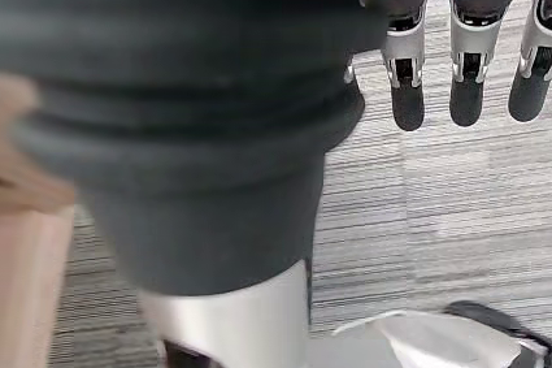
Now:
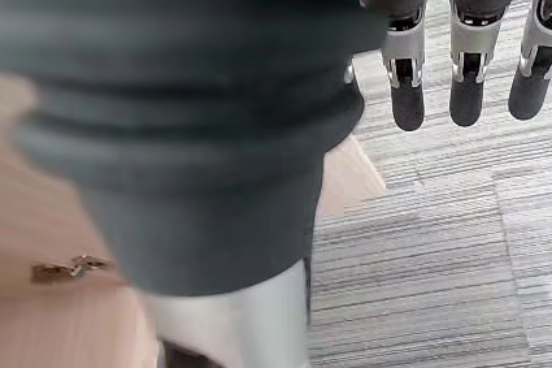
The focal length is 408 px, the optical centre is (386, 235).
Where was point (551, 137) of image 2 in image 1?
hidden
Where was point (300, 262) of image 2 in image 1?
on the gripper
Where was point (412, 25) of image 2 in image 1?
on the gripper
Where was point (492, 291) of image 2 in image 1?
[381, 224]
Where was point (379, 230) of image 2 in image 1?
hidden
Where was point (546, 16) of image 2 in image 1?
on the gripper
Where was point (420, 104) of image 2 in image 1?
on the gripper
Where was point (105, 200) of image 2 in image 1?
on the gripper
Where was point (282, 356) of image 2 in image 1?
on the gripper
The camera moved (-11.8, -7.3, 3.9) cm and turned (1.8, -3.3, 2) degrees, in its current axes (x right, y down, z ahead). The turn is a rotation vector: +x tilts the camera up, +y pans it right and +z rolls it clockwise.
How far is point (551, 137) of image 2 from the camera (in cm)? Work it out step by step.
In image 1: hidden, so can't triangulate
Estimated depth ≈ 60.6 cm
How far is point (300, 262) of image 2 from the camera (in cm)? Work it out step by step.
In image 1: it moves with the camera, so can't triangulate
Estimated depth ≈ 7.0 cm
